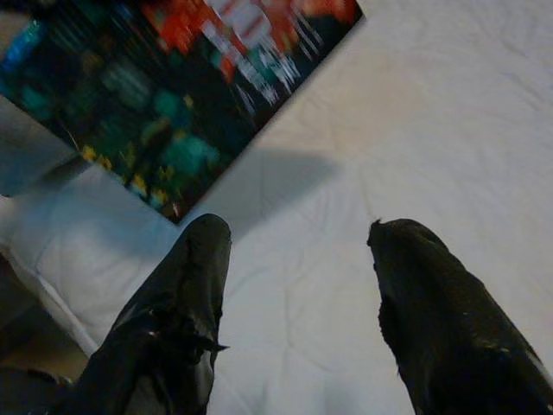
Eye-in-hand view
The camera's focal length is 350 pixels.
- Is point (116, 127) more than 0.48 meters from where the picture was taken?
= No
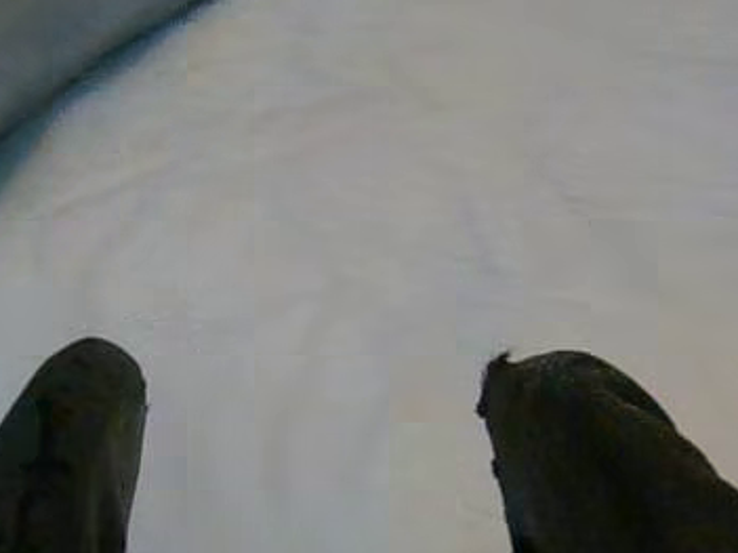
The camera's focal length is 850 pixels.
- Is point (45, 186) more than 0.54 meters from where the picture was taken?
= No
